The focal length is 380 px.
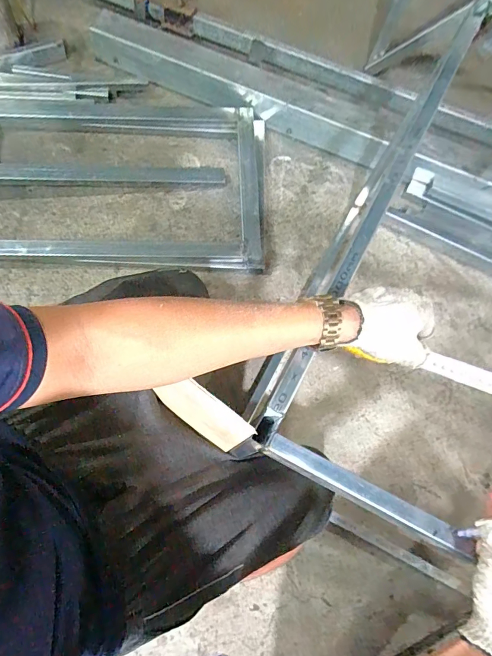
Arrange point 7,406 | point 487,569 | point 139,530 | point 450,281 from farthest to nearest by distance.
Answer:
1. point 450,281
2. point 139,530
3. point 487,569
4. point 7,406

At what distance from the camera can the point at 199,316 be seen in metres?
0.35

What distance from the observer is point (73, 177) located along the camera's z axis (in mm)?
885

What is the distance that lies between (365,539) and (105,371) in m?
0.60

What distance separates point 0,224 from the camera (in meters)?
0.84

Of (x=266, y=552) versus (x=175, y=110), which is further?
(x=175, y=110)

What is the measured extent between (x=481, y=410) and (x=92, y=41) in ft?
3.95

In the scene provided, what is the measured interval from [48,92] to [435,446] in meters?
1.17

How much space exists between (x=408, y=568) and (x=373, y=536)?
0.10 meters

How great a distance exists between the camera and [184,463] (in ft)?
1.68

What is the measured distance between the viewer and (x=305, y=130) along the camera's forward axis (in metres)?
0.98

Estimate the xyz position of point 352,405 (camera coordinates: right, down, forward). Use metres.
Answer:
(0.205, 0.173, 0.806)

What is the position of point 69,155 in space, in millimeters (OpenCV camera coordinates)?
(-426, -383, 926)

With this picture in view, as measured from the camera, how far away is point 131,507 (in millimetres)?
427

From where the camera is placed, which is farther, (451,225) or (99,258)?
(451,225)

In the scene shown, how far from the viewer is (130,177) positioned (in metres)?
0.92

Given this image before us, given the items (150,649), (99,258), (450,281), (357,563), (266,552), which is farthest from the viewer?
(450,281)

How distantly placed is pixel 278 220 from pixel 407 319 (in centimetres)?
56.4

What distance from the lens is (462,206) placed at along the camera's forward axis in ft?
3.20

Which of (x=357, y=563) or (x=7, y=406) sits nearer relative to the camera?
(x=7, y=406)

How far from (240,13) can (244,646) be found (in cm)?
142.7

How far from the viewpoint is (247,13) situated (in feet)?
3.71

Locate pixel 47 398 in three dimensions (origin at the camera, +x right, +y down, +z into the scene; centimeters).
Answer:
(-16.8, 6.2, 29.2)
